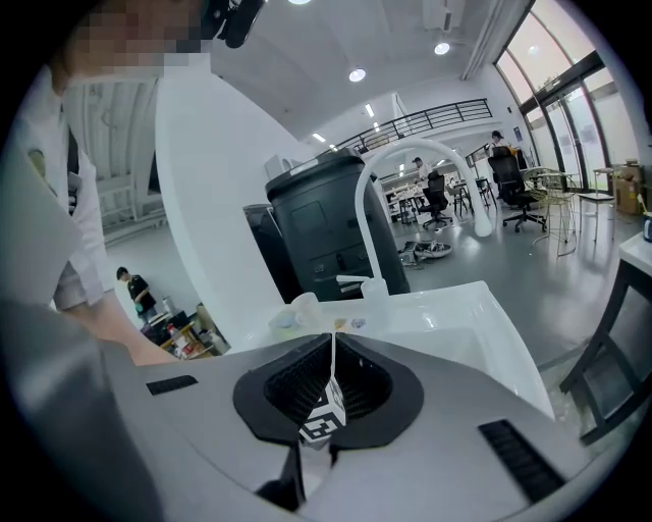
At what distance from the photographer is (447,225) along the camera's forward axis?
2481 mm

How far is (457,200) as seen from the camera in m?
2.900

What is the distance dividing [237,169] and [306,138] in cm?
437.2

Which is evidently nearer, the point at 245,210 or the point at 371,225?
the point at 371,225

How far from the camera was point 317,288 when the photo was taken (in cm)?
78.7

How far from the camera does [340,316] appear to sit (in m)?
0.425

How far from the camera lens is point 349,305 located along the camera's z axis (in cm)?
44.3

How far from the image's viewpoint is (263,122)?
186.7 centimetres

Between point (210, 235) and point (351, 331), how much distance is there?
515 millimetres

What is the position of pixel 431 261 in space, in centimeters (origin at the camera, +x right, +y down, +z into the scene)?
(115.6, 1.9, 161.1)

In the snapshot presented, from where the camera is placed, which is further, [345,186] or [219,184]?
[345,186]

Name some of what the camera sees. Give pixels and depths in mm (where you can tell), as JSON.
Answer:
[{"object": "sink", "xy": [479, 305]}, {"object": "marker cube", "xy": [324, 416]}, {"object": "faucet", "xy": [370, 255], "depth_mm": 283}, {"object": "cup", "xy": [305, 307], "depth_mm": 425}]

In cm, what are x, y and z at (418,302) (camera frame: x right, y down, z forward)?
(21.1, 10.4, 34.1)

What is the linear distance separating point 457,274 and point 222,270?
5.725 feet

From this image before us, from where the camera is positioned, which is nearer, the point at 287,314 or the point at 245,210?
the point at 287,314

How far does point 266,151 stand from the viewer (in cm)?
186.3

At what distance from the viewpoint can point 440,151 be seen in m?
0.170

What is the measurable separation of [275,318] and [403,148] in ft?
1.886
